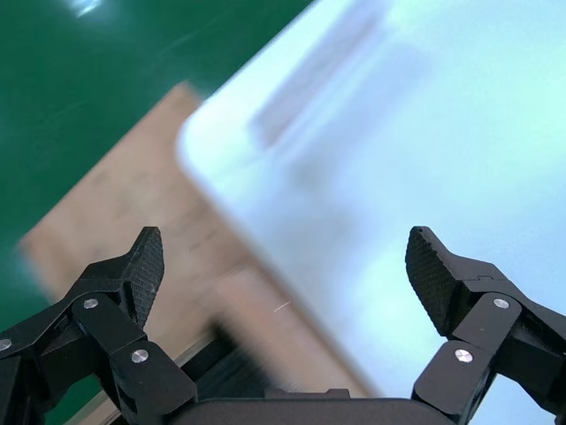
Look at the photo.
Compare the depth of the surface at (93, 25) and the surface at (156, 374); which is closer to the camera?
Of the surface at (93, 25) and the surface at (156, 374), the camera is closer to the surface at (156, 374).

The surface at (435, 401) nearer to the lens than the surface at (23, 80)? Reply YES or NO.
YES

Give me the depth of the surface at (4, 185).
In this image, the depth of the surface at (4, 185) is roughly 38.1 centimetres.

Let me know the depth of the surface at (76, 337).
Looking through the camera, the surface at (76, 337) is about 9.5 centimetres away.

